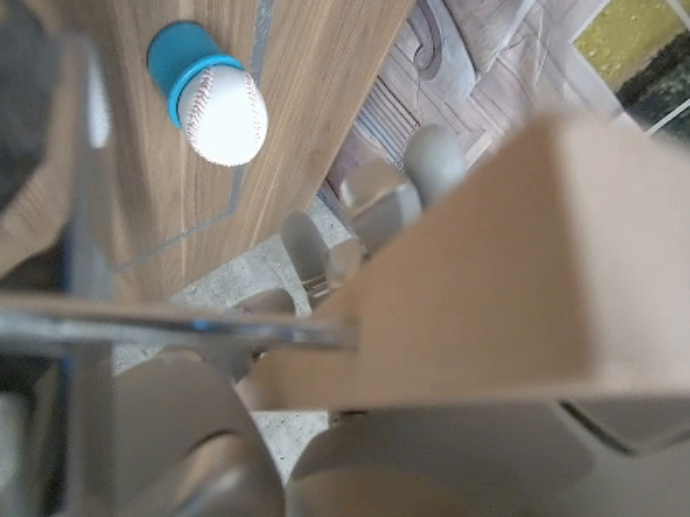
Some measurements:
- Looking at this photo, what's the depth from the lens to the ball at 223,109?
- Maybe 0.286 metres.
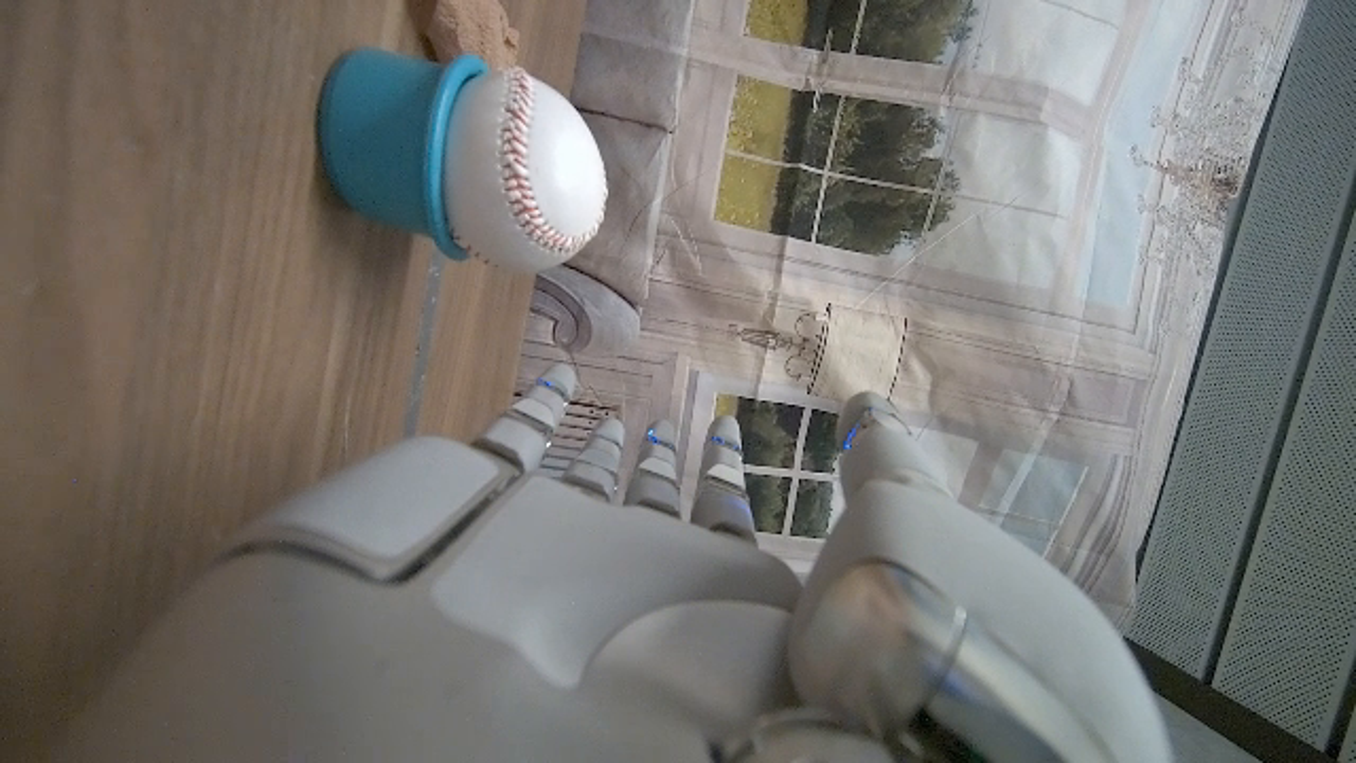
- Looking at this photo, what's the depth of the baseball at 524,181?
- Maybe 0.172 metres.
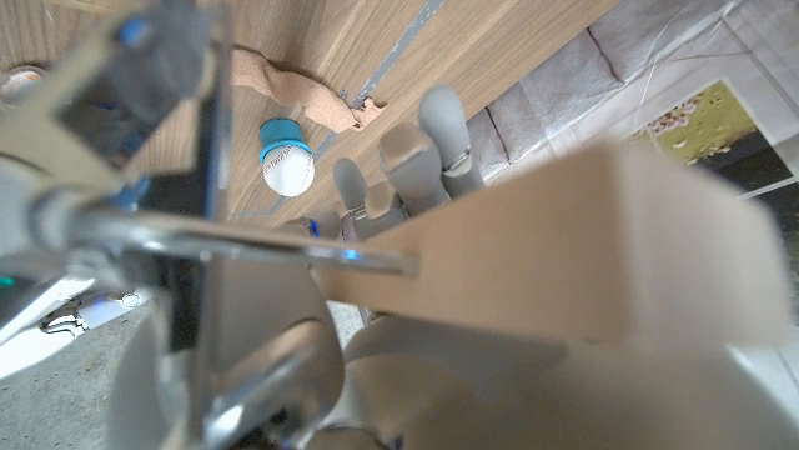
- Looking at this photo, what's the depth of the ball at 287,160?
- Maybe 0.387 metres.
